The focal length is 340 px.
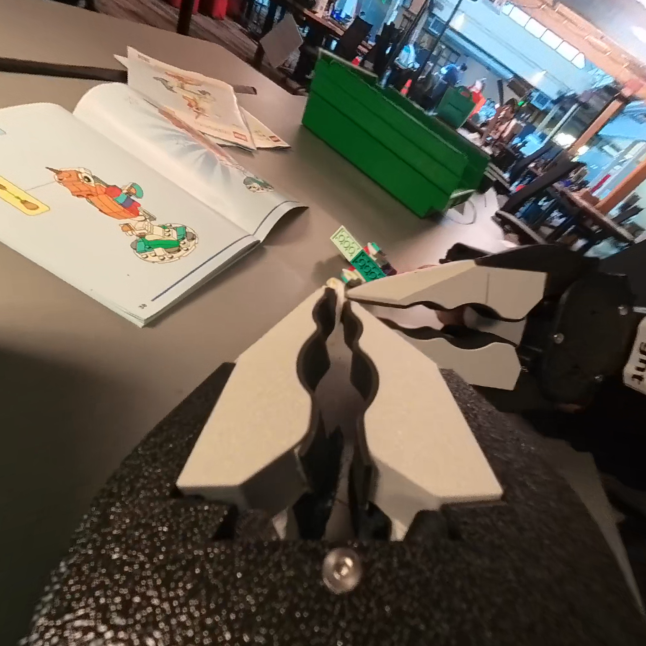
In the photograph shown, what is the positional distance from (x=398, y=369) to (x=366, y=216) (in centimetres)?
37.1

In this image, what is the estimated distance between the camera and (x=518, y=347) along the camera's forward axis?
18.7cm

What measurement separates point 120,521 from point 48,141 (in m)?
0.272

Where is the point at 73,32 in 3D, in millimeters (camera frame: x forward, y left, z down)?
(404, 276, -324)

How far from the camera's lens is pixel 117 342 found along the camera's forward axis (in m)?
0.168

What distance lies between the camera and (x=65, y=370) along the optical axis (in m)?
0.149

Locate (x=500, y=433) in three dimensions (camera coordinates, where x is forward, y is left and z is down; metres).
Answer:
(0.073, -0.040, 0.025)

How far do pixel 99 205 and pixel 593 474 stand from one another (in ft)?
1.425

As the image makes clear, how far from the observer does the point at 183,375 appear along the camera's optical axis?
170 mm

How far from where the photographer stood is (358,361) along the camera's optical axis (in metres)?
0.102

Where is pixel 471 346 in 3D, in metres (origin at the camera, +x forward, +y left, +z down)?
(0.171, -0.078, 0.012)

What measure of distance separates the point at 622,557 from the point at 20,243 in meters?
0.410

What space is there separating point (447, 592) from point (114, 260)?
0.214 meters

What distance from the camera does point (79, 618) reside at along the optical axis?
1.88 inches

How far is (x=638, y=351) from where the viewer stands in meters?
0.172

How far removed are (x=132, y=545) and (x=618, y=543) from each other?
0.318m

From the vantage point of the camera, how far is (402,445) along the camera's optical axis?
0.071 m

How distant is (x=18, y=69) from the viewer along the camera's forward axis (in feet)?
1.002
